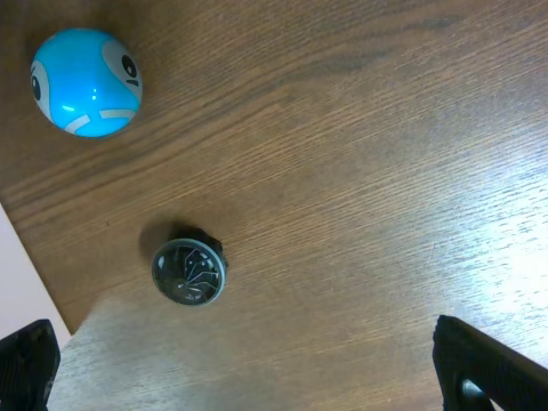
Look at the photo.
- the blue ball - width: 6 centimeters
